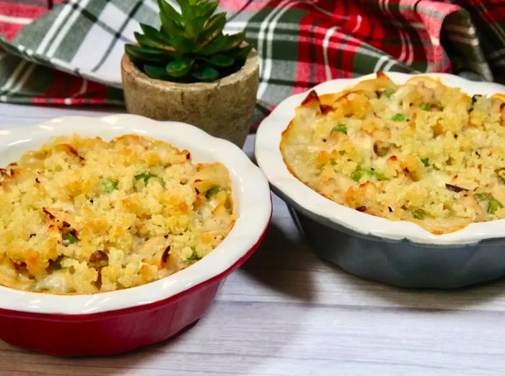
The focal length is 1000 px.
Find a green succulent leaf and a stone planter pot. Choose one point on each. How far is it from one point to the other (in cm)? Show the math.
Green succulent leaf: at (145, 53), depth ≈ 61.4 cm
Stone planter pot: at (196, 100), depth ≈ 59.9 cm
Offset across the image ≈ 4.4 cm
Depth offset = 61.4 - 59.9 = 1.5 cm
Straight-line distance = sqrt(offset across the image^2 + depth offset^2) = sqrt(4.4^2 + 1.5^2) = 4.6 cm
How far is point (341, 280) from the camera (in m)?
0.559
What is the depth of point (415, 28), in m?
0.715
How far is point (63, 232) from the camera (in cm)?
50.4
